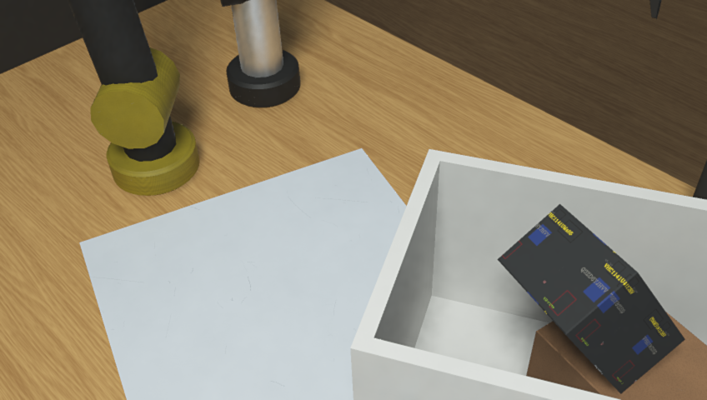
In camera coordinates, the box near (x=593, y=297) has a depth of 46 centimeters.
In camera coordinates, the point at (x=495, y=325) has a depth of 69 centimeters.
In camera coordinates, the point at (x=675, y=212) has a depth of 56 centimeters.
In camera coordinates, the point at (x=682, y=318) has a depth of 63 centimeters.
